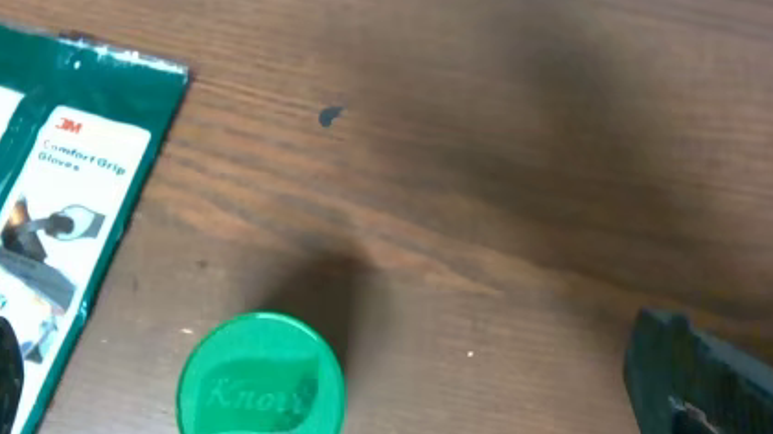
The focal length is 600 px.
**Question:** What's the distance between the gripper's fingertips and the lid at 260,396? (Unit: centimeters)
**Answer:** about 14.6 centimeters

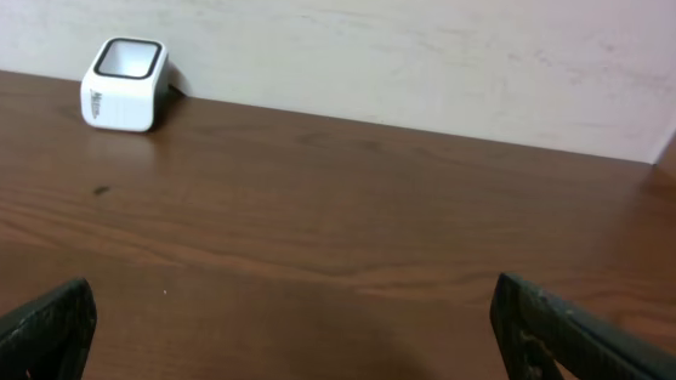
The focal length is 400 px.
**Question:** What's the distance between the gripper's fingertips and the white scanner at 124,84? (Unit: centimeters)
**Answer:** about 44.2 centimeters

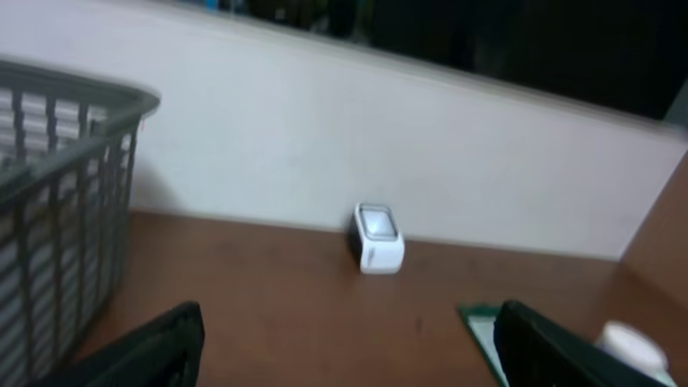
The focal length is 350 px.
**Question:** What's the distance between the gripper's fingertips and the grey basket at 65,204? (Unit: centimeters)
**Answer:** about 29.4 centimeters

